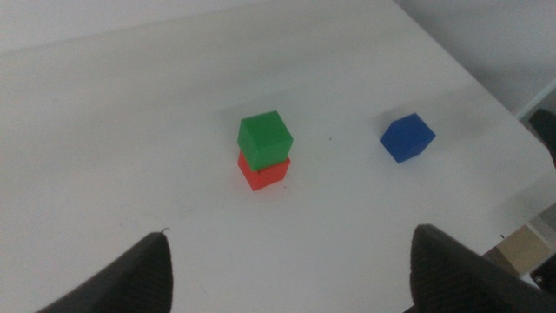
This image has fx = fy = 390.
The red cube at [261, 177] is on the left or the right of the end effector? left
Please report the distance between the lens and the green cube at [265, 139]. 469 mm
need to line the fingers up with the green cube at [265, 139], which way, left or right? left
